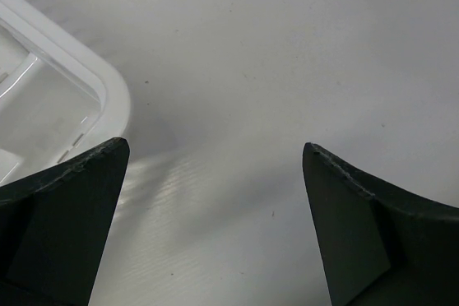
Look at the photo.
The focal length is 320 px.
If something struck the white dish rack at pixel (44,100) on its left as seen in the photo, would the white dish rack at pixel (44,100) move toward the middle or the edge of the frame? The middle.
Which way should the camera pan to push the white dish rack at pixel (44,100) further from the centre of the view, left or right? Right.
